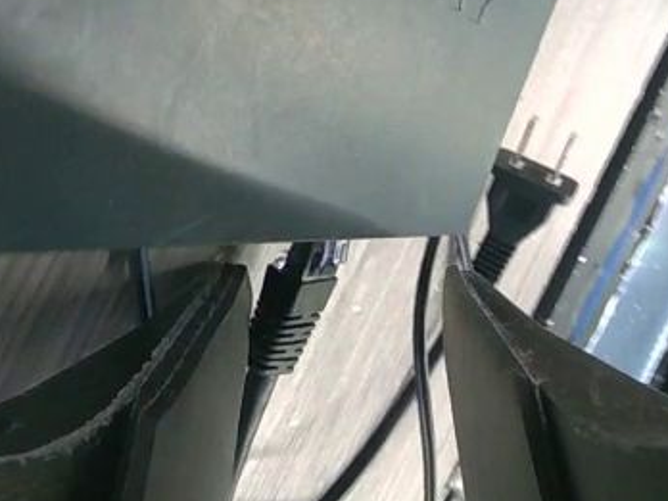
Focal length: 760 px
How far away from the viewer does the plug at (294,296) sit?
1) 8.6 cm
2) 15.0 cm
2)
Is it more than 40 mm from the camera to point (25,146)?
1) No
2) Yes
2)
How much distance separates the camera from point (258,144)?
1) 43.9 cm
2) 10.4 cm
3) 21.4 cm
2)
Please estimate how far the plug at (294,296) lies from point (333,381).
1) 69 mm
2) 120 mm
1)
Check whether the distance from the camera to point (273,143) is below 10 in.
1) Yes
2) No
1)
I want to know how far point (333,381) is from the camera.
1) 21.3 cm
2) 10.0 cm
1)
